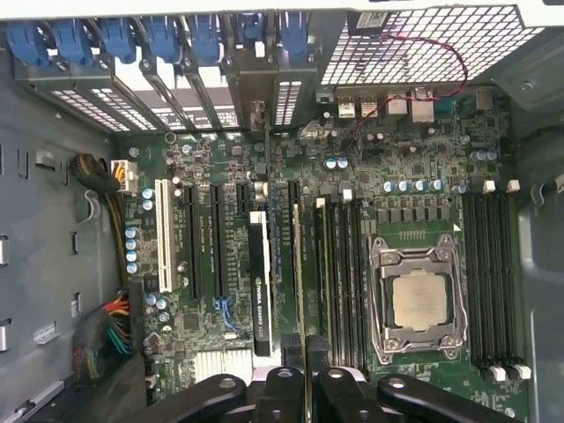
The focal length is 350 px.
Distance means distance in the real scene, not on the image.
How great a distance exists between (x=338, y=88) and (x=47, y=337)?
23.8cm

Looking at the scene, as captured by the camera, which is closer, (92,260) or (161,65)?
(161,65)

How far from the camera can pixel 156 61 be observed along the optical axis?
169mm

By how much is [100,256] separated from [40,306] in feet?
0.230

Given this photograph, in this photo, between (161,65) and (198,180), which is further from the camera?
(198,180)

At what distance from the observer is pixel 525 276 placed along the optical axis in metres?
0.285

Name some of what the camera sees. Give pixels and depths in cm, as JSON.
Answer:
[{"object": "motherboard", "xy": [406, 176], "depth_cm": 28.6}, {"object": "processor socket", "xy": [417, 299], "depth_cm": 27.7}]

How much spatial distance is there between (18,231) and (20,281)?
0.025m

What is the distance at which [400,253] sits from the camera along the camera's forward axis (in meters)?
0.280

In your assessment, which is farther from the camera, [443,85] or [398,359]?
[398,359]

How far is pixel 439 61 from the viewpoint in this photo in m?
0.215

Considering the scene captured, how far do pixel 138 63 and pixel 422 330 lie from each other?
0.887ft

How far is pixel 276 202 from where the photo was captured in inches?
11.06

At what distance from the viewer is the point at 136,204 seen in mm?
274

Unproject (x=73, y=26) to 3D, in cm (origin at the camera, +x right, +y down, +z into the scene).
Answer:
(-9.1, -8.4, 15.2)

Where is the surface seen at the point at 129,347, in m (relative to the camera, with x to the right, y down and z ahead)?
(-0.109, 0.095, 0.250)

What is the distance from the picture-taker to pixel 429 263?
0.916 ft

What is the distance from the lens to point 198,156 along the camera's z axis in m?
0.279
